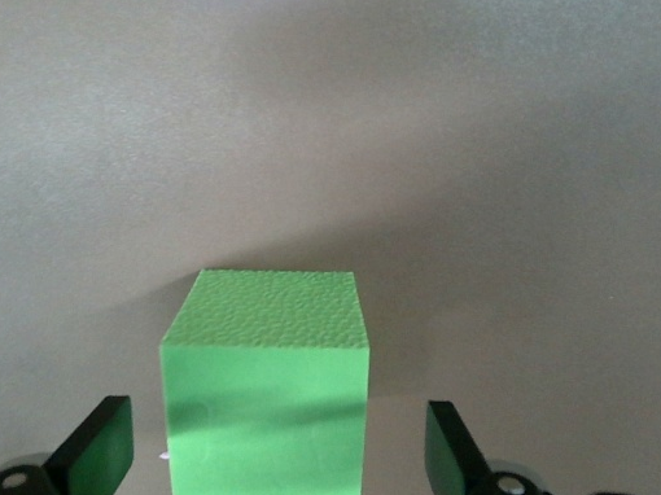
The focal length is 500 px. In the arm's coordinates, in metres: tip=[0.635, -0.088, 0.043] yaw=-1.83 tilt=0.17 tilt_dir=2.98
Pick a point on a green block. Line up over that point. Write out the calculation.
Green block: pixel (265, 353)
Going straight down, the gripper lands at: (279, 426)
Offset right in the picture ≈ -0.003 m
Offset up in the picture ≈ 0.033 m
Picture right, in the arm's axes = (cos(yaw), sin(yaw)) = (cos(-1.83), sin(-1.83)) = (-0.256, -0.967)
Picture up, in the arm's axes = (-sin(yaw), cos(yaw)) = (0.967, -0.256)
Move = offset right · picture right + offset up · picture up = -0.003 · (-0.256, -0.967) + 0.033 · (0.967, -0.256) = (0.033, -0.006) m
New position = tip + move = (0.635, -0.088) + (0.033, -0.006) = (0.668, -0.094) m
Length of the move = √(0.033² + (-0.006)²) = 0.034 m
Lined up to begin with (within 0.02 m)? 0.034 ≥ 0.02, so no
